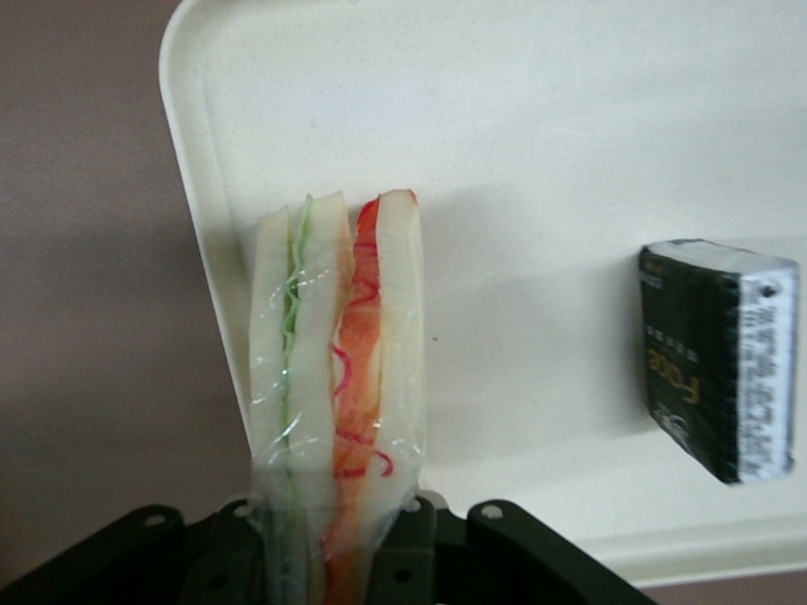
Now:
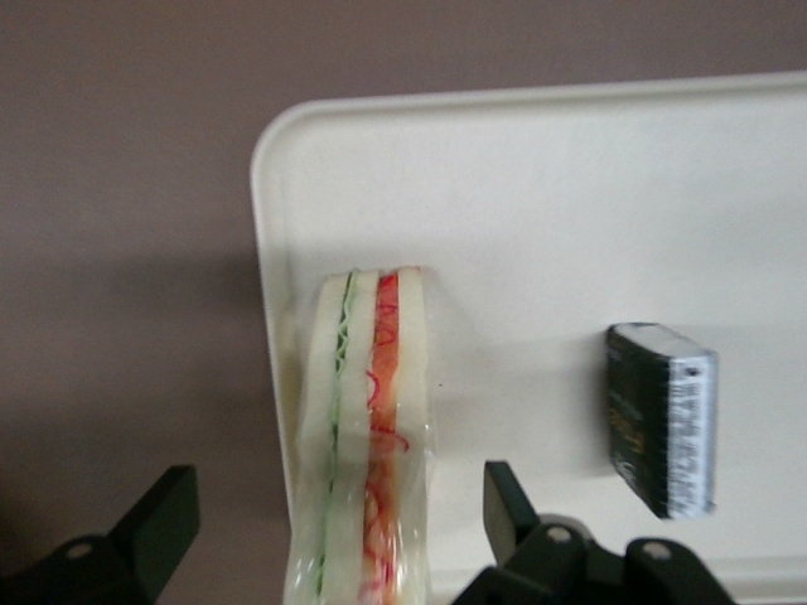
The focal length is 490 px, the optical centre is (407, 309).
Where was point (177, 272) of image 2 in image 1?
[88, 225]
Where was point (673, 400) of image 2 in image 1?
[744, 331]
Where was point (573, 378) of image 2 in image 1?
[598, 317]
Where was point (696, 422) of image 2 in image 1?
[772, 358]
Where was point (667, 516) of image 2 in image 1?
[736, 480]
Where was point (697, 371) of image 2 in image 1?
[774, 290]
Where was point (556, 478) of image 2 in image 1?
[584, 439]
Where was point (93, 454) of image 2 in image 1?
[22, 457]
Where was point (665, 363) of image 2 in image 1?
[732, 282]
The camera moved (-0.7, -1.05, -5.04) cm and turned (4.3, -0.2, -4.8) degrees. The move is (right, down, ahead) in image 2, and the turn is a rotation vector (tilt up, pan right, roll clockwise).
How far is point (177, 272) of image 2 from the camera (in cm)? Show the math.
Match in image 1: (88, 225)
Lens distortion: small
Without the rotation = (88, 225) rotated by (-4.3, 0.2, 4.8) degrees = (101, 237)
Shift in x = 101 − 177 = -76 px
Pixels from centre = 101 − 407 = -306 px
Depth = (focal length × move right − pixels from centre × move ahead) / shift = (490 × (-0.7) − (-306) × (-5.04)) / (-76) = (-343 − 1542.24) / (-76) = -1885.24 / (-76) = 24.8 cm
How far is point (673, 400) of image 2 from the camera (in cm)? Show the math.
Match in image 1: (744, 331)
Lens distortion: small
Without the rotation = (744, 331) rotated by (-4.3, 0.2, 4.8) degrees = (745, 397)
Shift in x = 745 − 673 = 72 px
Pixels from centre = 745 − 407 = 338 px
Depth = (focal length × move right − pixels from centre × move ahead) / shift = (490 × (-0.7) − 338 × (-5.04)) / 72 = (-343 − (-1703.52)) / 72 = 1360.52 / 72 = 18.9 cm
